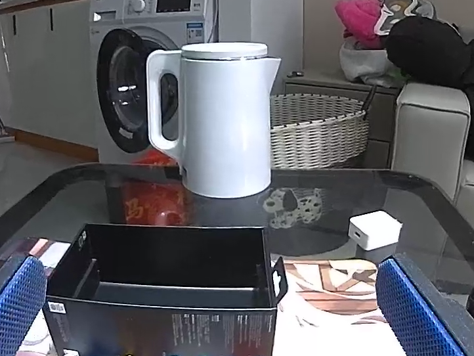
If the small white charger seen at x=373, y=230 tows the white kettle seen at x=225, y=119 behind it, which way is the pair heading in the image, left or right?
right

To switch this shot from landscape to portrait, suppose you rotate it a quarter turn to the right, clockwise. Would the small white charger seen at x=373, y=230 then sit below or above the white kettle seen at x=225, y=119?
below

